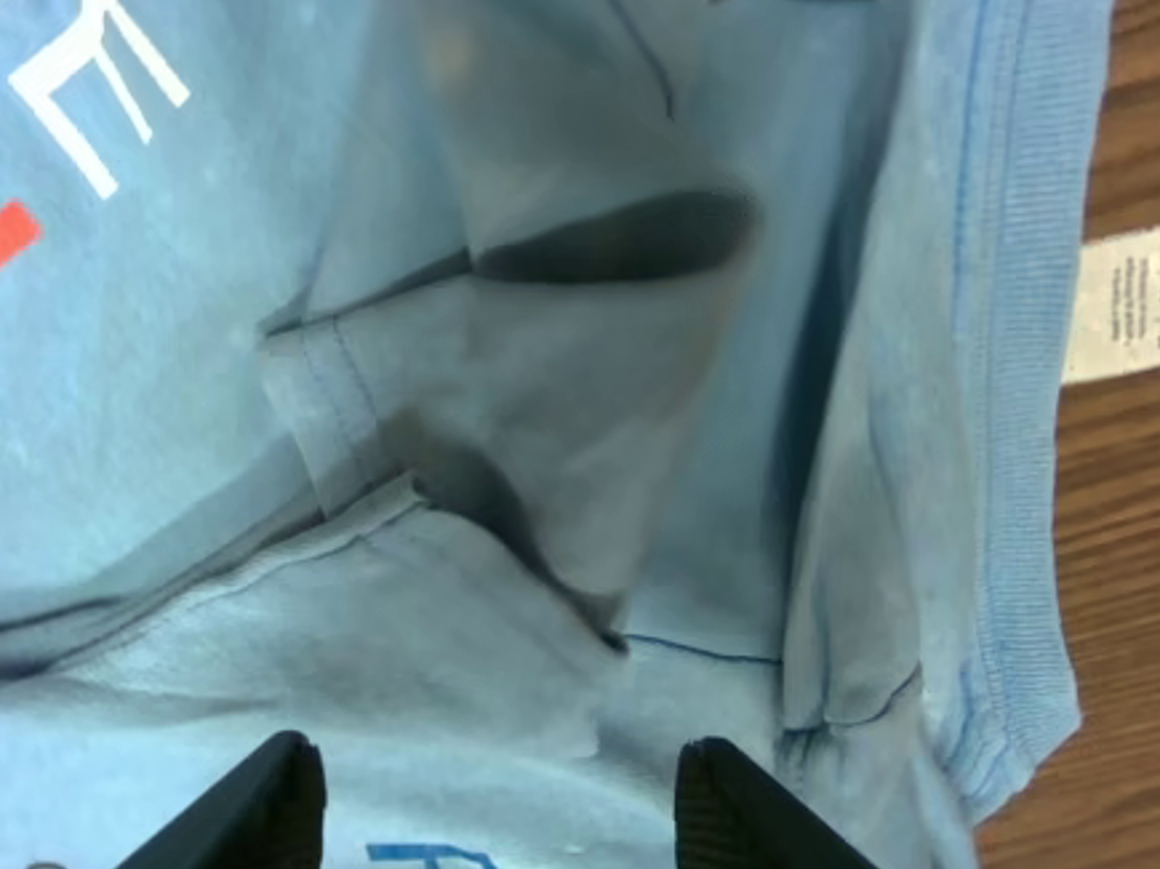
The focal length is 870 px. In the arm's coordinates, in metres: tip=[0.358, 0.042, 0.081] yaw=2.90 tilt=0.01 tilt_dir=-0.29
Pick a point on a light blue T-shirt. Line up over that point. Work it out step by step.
Light blue T-shirt: at (382, 371)
Where the gripper would land: (502, 466)
Error right in the image ≈ -0.023 m
Error up in the image ≈ 0.018 m
Image right, in the arm's axes = (cos(yaw), sin(yaw)) = (cos(2.90), sin(2.90)) = (-0.971, 0.239)
Image up, in the arm's axes = (-sin(yaw), cos(yaw)) = (-0.239, -0.971)
Move = error right × image right + error up × image up = -0.023 × (-0.971, 0.239) + 0.018 × (-0.239, -0.971) = (0.018, -0.023) m
Goal = tip + move = (0.358, 0.042) + (0.018, -0.023) = (0.376, 0.019) m
Distance to move = √(0.018² + (-0.023)²) = 0.029 m
Lined up before the move (within 0.02 m)? 0.029 ≥ 0.02, so no
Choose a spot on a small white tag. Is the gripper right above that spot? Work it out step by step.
Small white tag: at (1140, 267)
Where the gripper would land: (502, 466)
Error right in the image ≈ 0.115 m
Error up in the image ≈ 0.040 m
Image right, in the arm's axes = (cos(yaw), sin(yaw)) = (cos(2.90), sin(2.90)) = (-0.971, 0.239)
Image up, in the arm's axes = (-sin(yaw), cos(yaw)) = (-0.239, -0.971)
Move = error right × image right + error up × image up = 0.115 × (-0.971, 0.239) + 0.040 × (-0.239, -0.971) = (-0.121, -0.011) m
Goal = tip + move = (0.358, 0.042) + (-0.121, -0.011) = (0.237, 0.031) m
Distance to move = √((-0.121)² + (-0.011)²) = 0.121 m
Lined up (within 0.02 m)? 0.121 ≥ 0.02, so no
